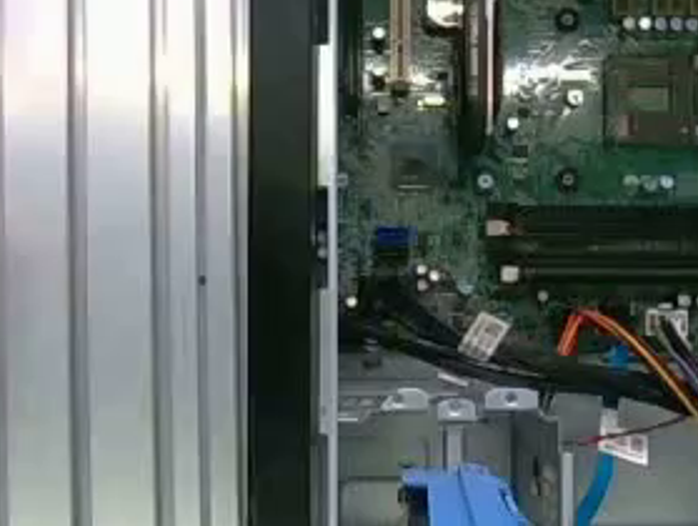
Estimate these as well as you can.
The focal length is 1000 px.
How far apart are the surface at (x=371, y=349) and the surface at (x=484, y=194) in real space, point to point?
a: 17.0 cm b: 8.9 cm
b: 8.9 cm
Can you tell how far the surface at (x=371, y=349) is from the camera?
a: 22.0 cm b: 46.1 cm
b: 46.1 cm
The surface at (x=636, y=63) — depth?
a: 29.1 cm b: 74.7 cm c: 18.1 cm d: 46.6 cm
d: 46.6 cm
